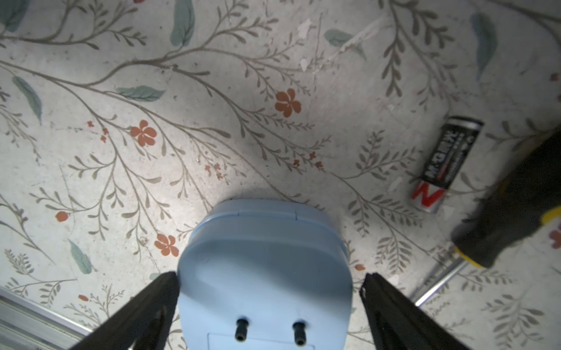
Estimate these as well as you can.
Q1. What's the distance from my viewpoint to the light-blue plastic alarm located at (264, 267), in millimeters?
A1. ~91 millimeters

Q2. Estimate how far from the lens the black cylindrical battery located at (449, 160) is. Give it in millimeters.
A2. ~98 millimeters

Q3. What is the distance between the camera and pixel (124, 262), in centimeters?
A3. ~14.8 centimeters

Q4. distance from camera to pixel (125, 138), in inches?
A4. ~4.8 inches

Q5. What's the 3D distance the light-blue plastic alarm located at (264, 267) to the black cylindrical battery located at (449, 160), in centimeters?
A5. ~10.4 centimeters

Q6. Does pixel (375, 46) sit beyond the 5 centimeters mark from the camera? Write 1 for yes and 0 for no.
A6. 1

